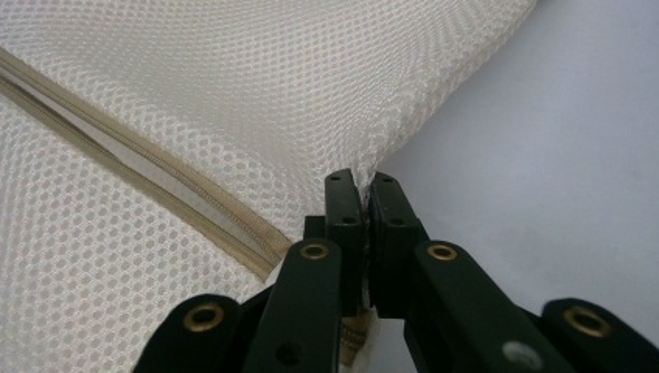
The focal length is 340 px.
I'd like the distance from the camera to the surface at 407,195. 14.1 centimetres
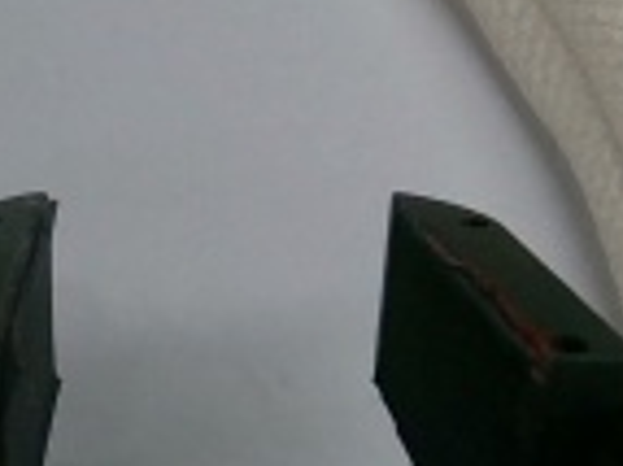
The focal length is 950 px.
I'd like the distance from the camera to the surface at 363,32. 19.9 centimetres
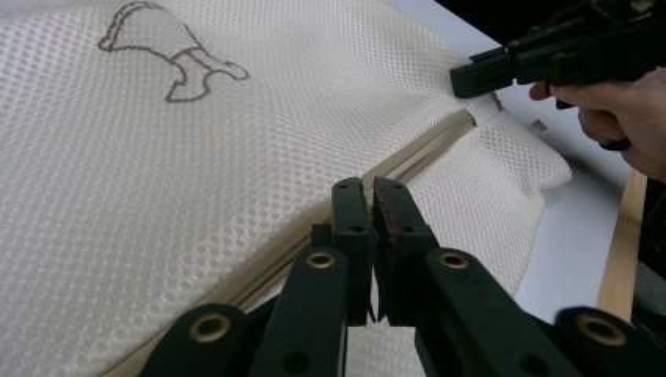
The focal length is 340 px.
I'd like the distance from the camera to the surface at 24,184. 13.3 centimetres
